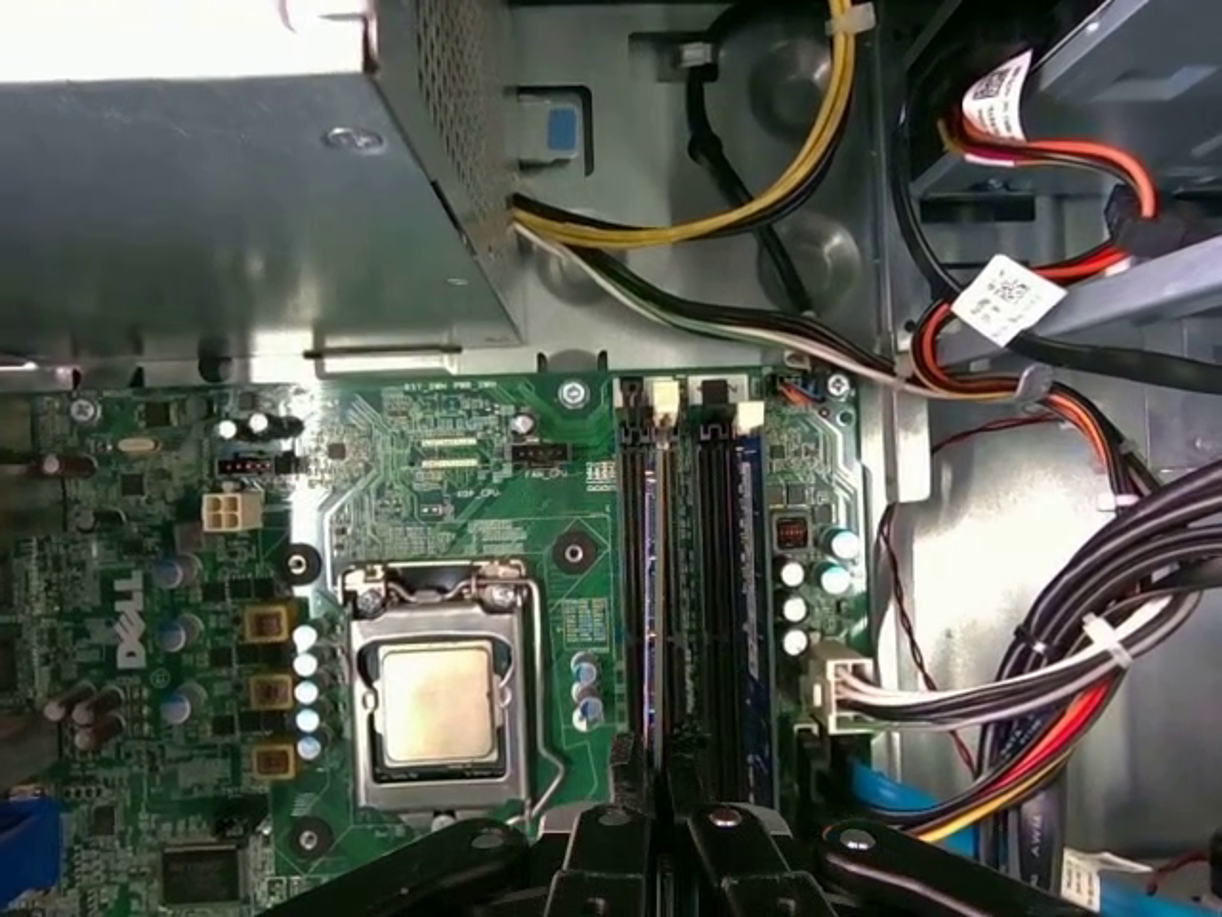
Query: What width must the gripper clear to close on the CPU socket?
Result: 4.6 cm
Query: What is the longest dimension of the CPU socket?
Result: 6.6 cm
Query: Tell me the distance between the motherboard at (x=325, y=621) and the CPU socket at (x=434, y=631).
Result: 3.0 cm
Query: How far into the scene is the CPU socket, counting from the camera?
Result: 20.2 cm
